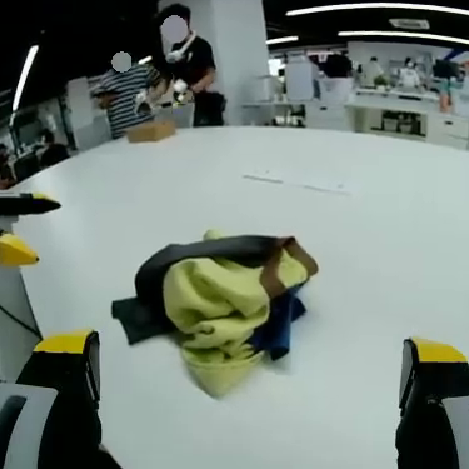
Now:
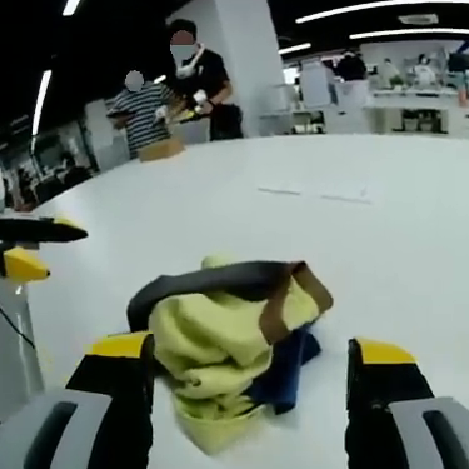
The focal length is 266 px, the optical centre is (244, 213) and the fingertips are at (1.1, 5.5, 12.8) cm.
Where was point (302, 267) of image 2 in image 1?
[291, 241]
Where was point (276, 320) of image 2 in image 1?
[273, 280]
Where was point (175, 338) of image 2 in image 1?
[189, 294]
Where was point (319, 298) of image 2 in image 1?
[307, 264]
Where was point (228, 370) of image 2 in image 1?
[234, 321]
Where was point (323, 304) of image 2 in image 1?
[310, 269]
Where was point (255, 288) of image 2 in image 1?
[252, 257]
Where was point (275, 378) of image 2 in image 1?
[271, 330]
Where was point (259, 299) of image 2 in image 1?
[255, 266]
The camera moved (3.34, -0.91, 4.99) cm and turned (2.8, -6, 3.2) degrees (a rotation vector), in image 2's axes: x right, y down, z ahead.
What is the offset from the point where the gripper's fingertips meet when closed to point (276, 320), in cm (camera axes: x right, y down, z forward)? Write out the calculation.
In image 1: (273, 280)
Lens distortion: small
Corrected for the turn = (273, 280) rotated by (-2.8, 6, -3.2) degrees = (306, 293)
Shift in x = 306 - 276 = 30 px
Pixels from centre = 306 - 244 = 62 px
Depth = (focal length * move right - pixels from centre * move ahead) / shift = (266 * 3.34 - 62 * 4.99) / 30 = (888.44 - 309.38) / 30 = 579.06 / 30 = 19.3 cm
Right of the camera ≈ 2.4 cm
Down from the camera ≈ 8.3 cm
From the fingertips = (right, down, depth) - fingertips = (2.4, 8.3, 19.3) - (1.1, 5.5, 12.8) = (1.3, 2.8, 6.5) cm
Between the fingers? no
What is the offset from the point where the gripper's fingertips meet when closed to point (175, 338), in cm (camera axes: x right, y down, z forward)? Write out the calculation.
In image 1: (189, 294)
Lens distortion: too large to triangulate
Depth ≈ 19.6 cm
Right of the camera ≈ -5.7 cm
Down from the camera ≈ 10.2 cm
From the fingertips = (right, down, depth) - fingertips = (-5.7, 10.2, 19.6) - (1.1, 5.5, 12.8) = (-6.8, 4.7, 6.8) cm
Between the fingers? no
